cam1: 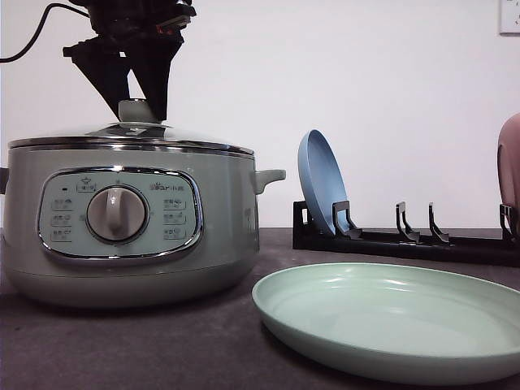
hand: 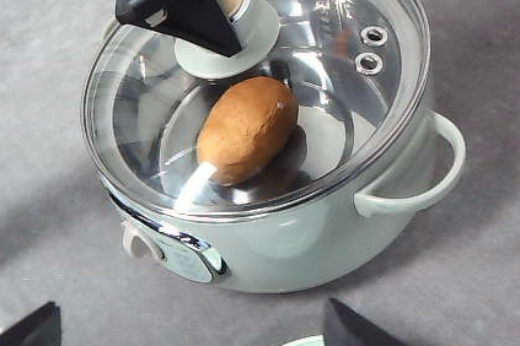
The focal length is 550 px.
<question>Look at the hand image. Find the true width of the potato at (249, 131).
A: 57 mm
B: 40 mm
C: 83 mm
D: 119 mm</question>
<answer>A</answer>
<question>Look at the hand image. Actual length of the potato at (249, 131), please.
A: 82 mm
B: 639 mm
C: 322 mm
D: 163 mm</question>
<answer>A</answer>
